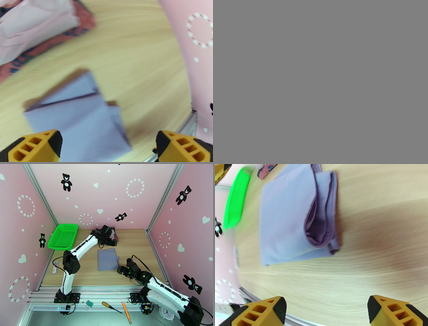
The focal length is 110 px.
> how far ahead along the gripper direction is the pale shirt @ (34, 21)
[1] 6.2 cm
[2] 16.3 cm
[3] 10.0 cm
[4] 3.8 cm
[2]
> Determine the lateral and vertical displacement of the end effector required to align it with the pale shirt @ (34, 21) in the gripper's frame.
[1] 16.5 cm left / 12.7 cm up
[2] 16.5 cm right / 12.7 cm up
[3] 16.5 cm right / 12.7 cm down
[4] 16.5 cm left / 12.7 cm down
[1]
